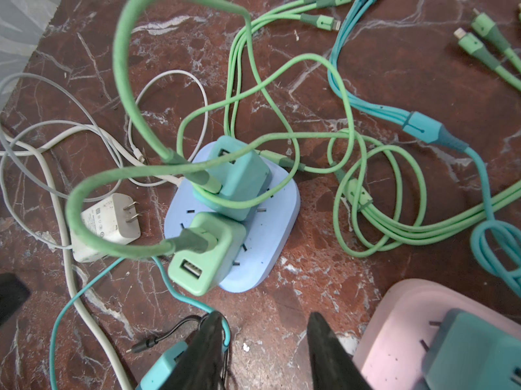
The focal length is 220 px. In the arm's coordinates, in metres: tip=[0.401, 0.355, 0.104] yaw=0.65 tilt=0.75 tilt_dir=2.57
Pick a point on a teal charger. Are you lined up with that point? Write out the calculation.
Teal charger: at (477, 358)
Spot straight below the gripper: (293, 287)
Error right in the picture ≈ 0.086 m
Error up in the picture ≈ -0.014 m
Picture right, in the arm's axes = (cos(yaw), sin(yaw)) = (cos(0.65), sin(0.65)) = (0.796, 0.605)
Picture up, in the arm's axes = (-sin(yaw), cos(yaw)) = (-0.605, 0.796)
Move = error right · picture right + error up · picture up = 0.086 · (0.796, 0.605) + (-0.014) · (-0.605, 0.796) = (0.077, 0.041) m
Goal = tip + move = (0.401, 0.355) + (0.077, 0.041) = (0.478, 0.396) m
Length of the move = √(0.077² + 0.041²) = 0.087 m
Lined up (within 0.02 m)? 0.087 ≥ 0.02, so no
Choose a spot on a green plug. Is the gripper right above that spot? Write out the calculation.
Green plug: at (470, 42)
Spot straight below the gripper: (293, 287)
Error right in the picture ≈ 0.142 m
Error up in the picture ≈ 0.170 m
Picture right, in the arm's axes = (cos(yaw), sin(yaw)) = (cos(0.65), sin(0.65)) = (0.796, 0.605)
Picture up, in the arm's axes = (-sin(yaw), cos(yaw)) = (-0.605, 0.796)
Move = error right · picture right + error up · picture up = 0.142 · (0.796, 0.605) + 0.170 · (-0.605, 0.796) = (0.010, 0.221) m
Goal = tip + move = (0.401, 0.355) + (0.010, 0.221) = (0.411, 0.576) m
Length of the move = √(0.010² + 0.221²) = 0.221 m
Lined up (within 0.02 m)? 0.221 ≥ 0.02, so no
